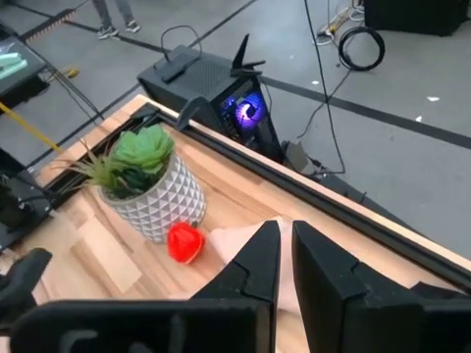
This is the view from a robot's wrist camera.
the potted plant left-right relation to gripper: Left.
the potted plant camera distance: 45cm.
